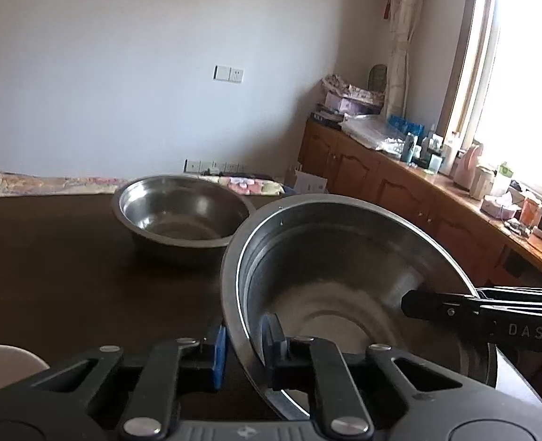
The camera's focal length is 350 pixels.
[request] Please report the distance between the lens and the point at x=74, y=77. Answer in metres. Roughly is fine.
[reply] 1.5 m
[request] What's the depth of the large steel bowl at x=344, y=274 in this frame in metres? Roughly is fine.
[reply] 0.2 m
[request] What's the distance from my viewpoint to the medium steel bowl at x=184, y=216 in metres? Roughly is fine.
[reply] 0.3 m
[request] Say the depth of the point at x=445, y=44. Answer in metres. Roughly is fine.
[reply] 1.5 m
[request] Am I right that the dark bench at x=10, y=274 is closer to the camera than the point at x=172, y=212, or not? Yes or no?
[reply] yes
